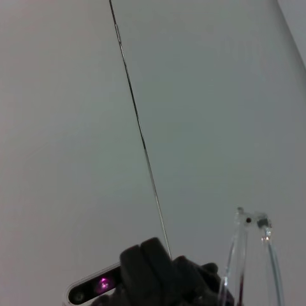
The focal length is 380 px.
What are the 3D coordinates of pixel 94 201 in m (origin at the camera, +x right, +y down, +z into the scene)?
(-0.101, 0.084, 0.671)

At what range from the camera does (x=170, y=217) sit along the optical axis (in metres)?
0.662

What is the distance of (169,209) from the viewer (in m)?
0.666

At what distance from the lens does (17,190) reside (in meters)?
0.681

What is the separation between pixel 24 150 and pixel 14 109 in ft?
0.263

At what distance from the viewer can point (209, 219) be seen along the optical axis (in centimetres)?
66.2

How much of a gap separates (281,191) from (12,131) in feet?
1.601

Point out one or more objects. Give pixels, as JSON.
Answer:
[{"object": "clear glasses", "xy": [273, 262]}]

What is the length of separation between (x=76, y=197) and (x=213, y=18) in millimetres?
435

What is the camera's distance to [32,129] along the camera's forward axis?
0.706 m

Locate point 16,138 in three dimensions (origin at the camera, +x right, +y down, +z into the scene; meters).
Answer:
(-0.239, -0.025, 0.702)

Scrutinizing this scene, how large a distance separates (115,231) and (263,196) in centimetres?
26.4

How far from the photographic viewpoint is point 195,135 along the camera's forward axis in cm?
69.6

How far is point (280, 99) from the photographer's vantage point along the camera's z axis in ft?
2.336

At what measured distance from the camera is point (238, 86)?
0.719 metres
